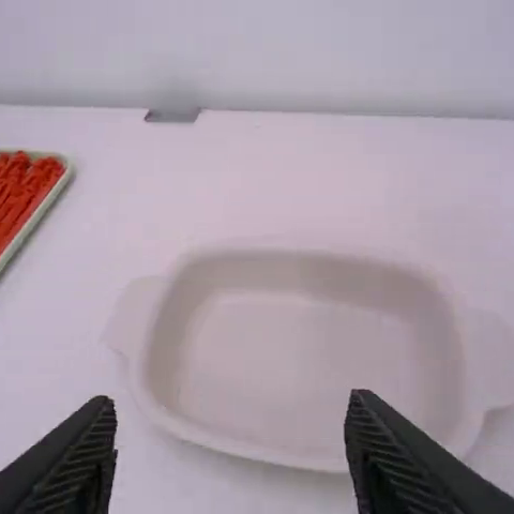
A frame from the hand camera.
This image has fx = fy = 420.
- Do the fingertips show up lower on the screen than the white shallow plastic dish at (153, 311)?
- Yes.
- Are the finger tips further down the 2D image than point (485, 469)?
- No.
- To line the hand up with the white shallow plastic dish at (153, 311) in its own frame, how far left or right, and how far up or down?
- Left 5.0 centimeters / down 7.3 centimeters.
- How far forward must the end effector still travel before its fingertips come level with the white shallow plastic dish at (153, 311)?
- 15.7 centimeters.
